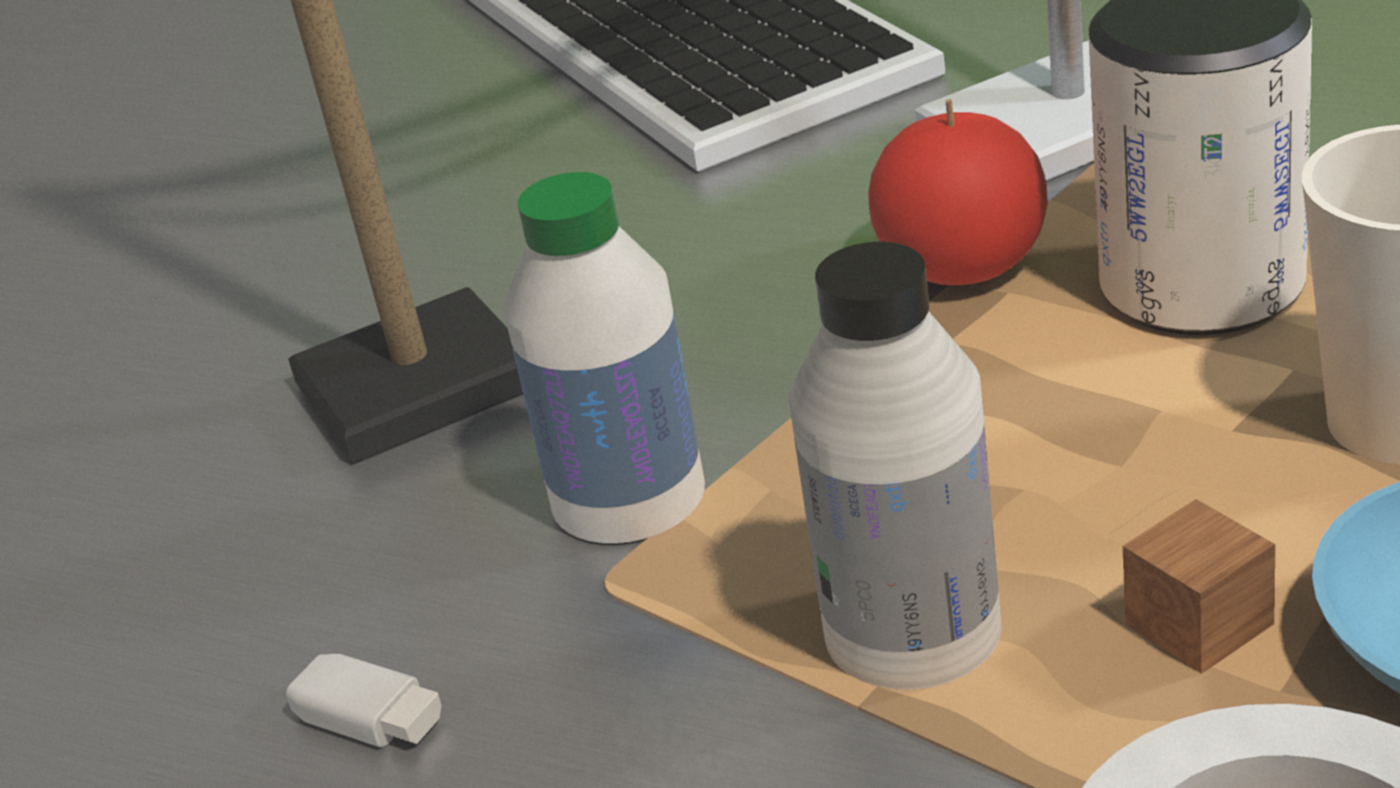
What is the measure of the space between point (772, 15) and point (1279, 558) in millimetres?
441

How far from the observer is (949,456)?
559mm

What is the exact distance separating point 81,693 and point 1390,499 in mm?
413

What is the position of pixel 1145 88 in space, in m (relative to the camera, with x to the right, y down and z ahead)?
(0.148, -0.102, 0.677)

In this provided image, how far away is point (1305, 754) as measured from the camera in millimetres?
525

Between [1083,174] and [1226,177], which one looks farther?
[1083,174]

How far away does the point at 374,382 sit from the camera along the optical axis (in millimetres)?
759

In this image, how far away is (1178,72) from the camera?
0.67 meters

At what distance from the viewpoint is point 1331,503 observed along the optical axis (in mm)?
642

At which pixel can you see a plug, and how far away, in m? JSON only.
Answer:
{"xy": [363, 700], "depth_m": 0.616}

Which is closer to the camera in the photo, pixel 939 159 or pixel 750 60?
pixel 939 159

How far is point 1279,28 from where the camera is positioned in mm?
674

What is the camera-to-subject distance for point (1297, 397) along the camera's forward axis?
0.69 meters

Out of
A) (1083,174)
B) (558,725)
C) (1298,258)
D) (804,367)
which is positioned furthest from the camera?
(1083,174)

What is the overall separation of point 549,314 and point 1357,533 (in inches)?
9.90

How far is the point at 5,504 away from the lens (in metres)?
0.76

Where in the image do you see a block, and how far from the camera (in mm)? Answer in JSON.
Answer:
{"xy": [1199, 585], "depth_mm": 574}

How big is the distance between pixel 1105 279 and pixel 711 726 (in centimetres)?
24.6

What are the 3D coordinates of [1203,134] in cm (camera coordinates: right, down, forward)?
(16.8, -8.6, 67.8)
